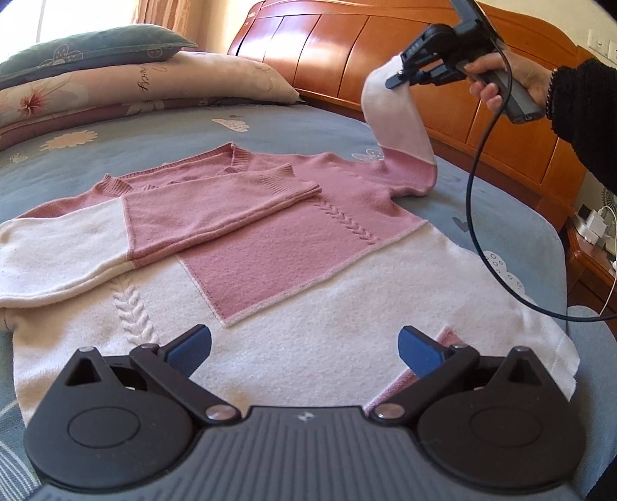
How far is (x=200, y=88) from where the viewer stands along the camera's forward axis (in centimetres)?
73.0

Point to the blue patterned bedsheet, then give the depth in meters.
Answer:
[115, 153], 0.389 meters

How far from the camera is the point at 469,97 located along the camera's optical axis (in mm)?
651

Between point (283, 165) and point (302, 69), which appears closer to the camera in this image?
point (283, 165)

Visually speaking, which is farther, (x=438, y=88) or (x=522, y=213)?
(x=438, y=88)

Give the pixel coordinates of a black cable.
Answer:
(469,216)

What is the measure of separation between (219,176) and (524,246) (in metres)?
0.502

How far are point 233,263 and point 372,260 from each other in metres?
0.126

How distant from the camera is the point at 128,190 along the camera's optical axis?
0.953 ft

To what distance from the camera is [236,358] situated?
0.161 m

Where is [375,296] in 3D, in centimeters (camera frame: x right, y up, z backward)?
(5.6, -3.0, -22.6)

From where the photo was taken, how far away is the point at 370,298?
22.4 centimetres

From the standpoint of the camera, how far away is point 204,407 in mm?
61

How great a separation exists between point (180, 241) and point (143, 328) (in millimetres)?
90

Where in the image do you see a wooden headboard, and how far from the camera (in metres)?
(385, 46), 0.784 metres

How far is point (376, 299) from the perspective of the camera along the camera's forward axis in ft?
0.736

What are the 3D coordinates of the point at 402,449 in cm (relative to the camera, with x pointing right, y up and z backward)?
(2.0, -3.8, -4.6)

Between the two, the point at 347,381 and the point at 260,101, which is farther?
the point at 260,101

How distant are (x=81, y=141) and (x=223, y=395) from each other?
612 mm

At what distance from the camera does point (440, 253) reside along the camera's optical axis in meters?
0.306
